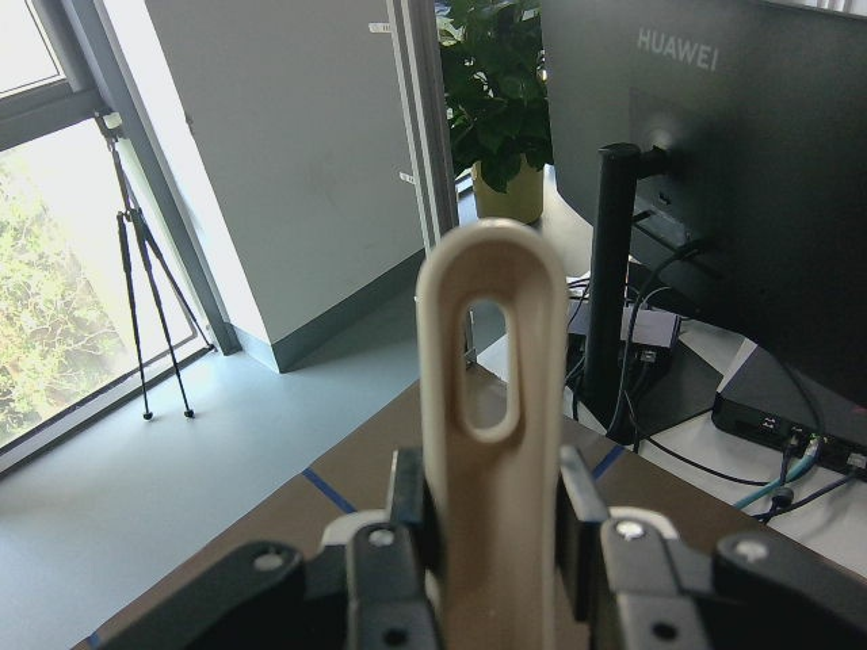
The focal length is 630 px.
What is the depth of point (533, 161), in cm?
226.0
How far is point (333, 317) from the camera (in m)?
2.126
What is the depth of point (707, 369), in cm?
82.0
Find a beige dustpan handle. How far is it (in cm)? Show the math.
Location: (492, 477)
Edges: (423, 434), (560, 434)
Span in the image = 560 − 423 = 137 px
Actual span ≈ 2.9 cm
Depth = focal length × actual span / span in the image = 630 × 2.9 / 137 = 13.3 cm
